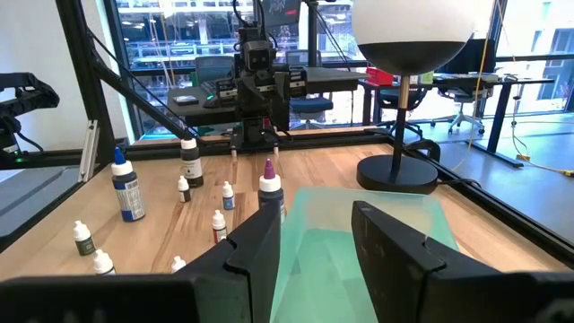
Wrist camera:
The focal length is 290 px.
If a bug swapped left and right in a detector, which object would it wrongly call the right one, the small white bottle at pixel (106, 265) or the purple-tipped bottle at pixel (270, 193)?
the small white bottle
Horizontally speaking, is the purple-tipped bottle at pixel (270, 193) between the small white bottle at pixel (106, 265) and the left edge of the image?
no
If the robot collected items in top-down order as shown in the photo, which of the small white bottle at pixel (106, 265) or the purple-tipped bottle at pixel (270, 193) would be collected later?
the small white bottle
